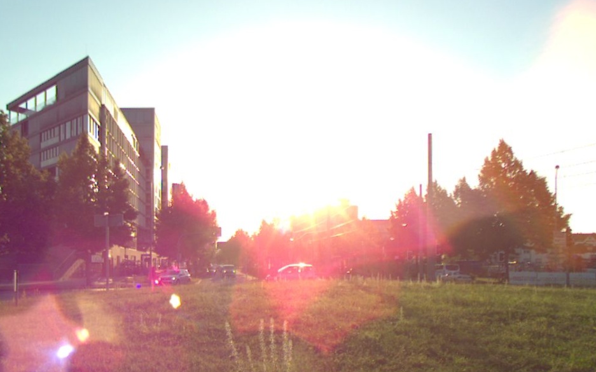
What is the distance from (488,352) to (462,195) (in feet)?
255

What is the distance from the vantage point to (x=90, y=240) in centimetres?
4924

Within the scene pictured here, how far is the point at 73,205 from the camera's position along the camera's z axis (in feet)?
159

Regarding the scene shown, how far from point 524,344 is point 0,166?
4302 cm

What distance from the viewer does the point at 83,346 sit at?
847cm

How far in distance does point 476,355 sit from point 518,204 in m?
65.5

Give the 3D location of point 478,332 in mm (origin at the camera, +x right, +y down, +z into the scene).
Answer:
(2753, 2233, 10315)

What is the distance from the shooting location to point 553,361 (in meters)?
7.56

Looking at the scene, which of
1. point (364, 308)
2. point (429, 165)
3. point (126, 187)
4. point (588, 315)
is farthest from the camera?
point (126, 187)

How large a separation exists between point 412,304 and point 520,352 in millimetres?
7822

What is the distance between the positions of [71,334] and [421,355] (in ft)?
18.0

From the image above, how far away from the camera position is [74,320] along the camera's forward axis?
472 inches

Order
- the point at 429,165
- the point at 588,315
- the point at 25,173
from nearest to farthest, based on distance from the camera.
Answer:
the point at 588,315 < the point at 429,165 < the point at 25,173

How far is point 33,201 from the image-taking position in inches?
1699

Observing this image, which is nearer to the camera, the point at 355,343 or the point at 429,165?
the point at 355,343

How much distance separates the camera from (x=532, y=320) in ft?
38.9

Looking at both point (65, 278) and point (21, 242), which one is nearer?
point (21, 242)

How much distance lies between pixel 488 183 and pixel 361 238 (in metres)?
16.0

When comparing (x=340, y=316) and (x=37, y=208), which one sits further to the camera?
(x=37, y=208)

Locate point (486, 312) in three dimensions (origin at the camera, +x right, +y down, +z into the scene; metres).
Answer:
(3.54, 2.39, 12.79)

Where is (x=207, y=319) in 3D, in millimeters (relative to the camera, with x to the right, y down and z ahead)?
(-1804, 2586, 12391)

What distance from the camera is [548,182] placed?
72573mm

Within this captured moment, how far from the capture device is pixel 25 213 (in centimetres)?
4356
